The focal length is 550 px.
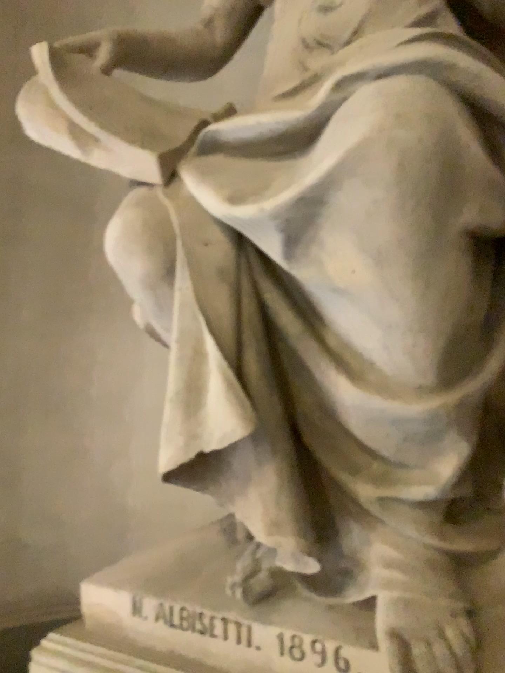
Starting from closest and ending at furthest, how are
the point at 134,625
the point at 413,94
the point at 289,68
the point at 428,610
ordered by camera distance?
the point at 413,94 → the point at 428,610 → the point at 134,625 → the point at 289,68

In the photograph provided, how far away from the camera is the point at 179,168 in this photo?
1.33m

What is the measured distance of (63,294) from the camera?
2.48 meters

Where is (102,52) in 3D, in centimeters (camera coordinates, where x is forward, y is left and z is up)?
(155, 42, 79)

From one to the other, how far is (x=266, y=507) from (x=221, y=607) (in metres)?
0.39

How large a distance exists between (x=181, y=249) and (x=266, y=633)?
2.98ft

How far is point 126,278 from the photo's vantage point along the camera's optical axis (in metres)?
1.34

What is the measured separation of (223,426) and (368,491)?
377 mm

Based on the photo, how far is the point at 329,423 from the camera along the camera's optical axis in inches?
51.3

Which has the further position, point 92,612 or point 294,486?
point 92,612

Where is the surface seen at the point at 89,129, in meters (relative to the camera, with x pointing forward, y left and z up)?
(1.40, 0.42, 0.52)

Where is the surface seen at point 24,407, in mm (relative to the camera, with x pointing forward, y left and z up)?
(2379, 990, -314)

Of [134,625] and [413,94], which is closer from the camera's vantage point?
[413,94]

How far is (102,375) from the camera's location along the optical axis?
2.49m

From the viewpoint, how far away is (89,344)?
2492 mm

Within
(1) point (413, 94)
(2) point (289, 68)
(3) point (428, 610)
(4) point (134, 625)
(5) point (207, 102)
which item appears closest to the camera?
(1) point (413, 94)

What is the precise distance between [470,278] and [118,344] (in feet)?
5.76

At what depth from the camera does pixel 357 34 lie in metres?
1.57

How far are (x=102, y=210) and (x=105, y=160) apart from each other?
129cm

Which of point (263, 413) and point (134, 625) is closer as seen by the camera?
point (263, 413)

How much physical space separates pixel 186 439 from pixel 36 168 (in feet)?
5.96

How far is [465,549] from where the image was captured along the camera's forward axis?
126 cm

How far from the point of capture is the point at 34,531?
7.70ft
